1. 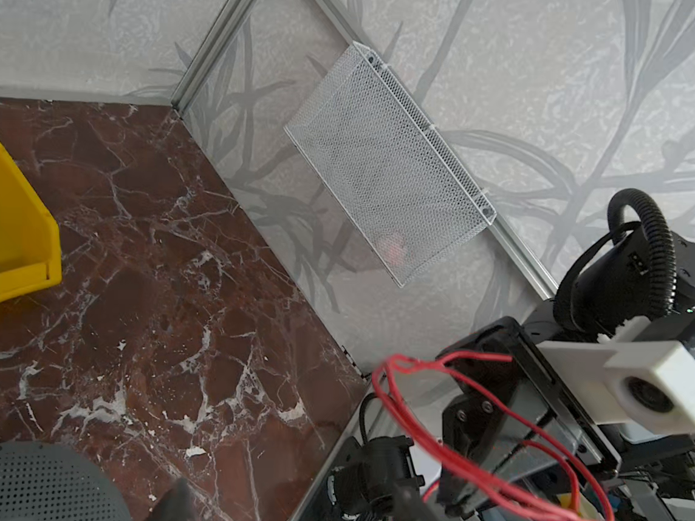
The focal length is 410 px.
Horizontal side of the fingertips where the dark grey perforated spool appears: left
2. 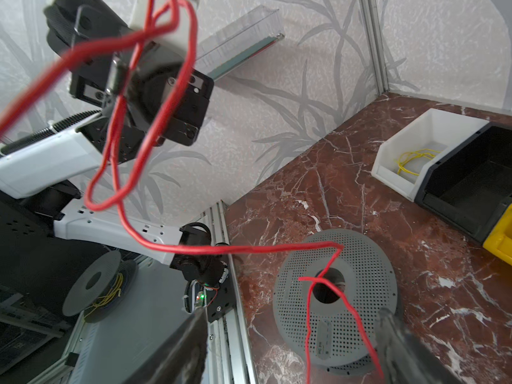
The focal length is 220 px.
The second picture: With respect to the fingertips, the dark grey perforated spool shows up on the right side of the frame.
